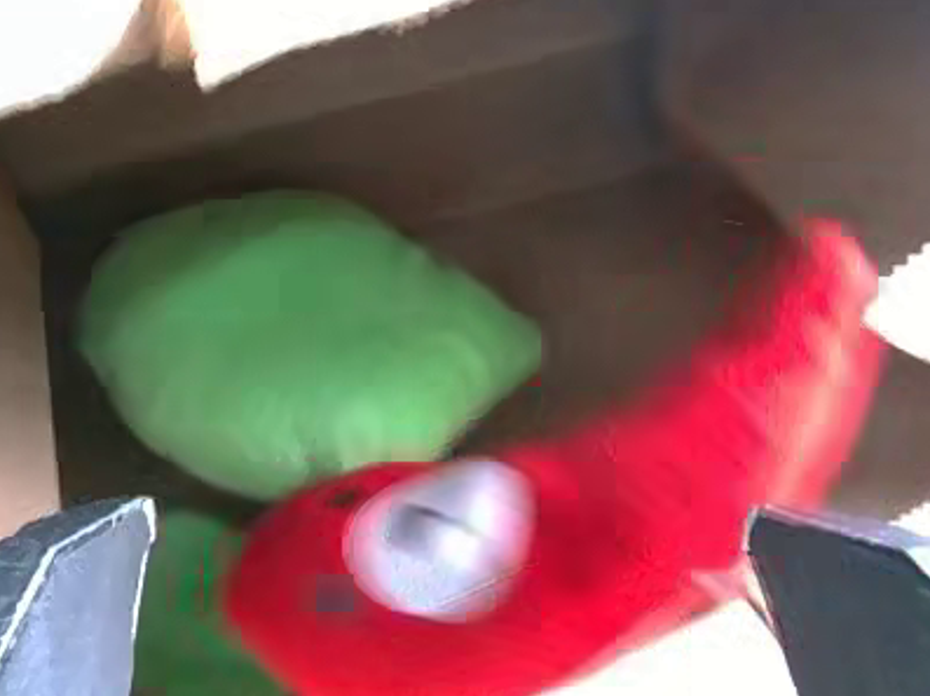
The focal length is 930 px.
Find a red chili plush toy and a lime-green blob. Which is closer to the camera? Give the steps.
Red chili plush toy: at (415, 594), depth ≈ 13.6 cm
Lime-green blob: at (275, 340), depth ≈ 18.7 cm
Comparison: 13.6 < 18.7
Answer: red chili plush toy
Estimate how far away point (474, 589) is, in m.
0.13
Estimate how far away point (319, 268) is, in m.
0.19
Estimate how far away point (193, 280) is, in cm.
19.2
